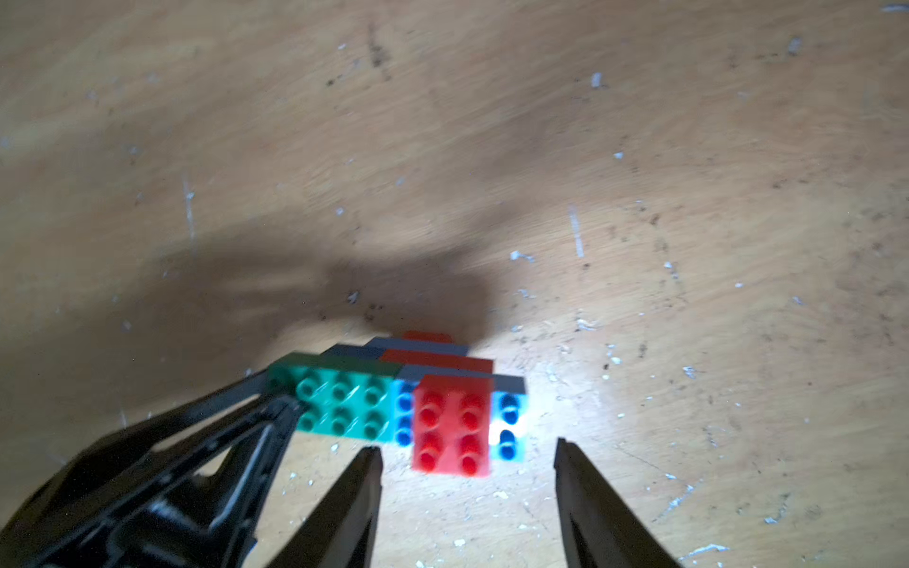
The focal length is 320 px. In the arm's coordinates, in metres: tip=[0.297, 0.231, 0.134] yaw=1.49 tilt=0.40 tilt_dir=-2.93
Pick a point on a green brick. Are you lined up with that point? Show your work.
Green brick: pixel (342, 387)
Spot straight below the gripper: (471, 410)
Offset right in the picture ≈ -0.061 m
Offset up in the picture ≈ -0.001 m
Picture right, in the arm's axes = (cos(yaw), sin(yaw)) = (cos(1.49), sin(1.49)) = (0.081, 0.997)
Picture up, in the arm's axes = (-sin(yaw), cos(yaw)) = (-0.997, 0.081)
Move = offset right × picture right + offset up × picture up = -0.061 × (0.081, 0.997) + (-0.001) × (-0.997, 0.081) = (-0.004, -0.061) m
Target = tip + move = (0.297, 0.231) + (-0.004, -0.061) = (0.293, 0.170) m
Length of the move = √((-0.004)² + (-0.061)²) = 0.061 m
Lined up (within 0.02 m)? 0.061 ≥ 0.02, so no
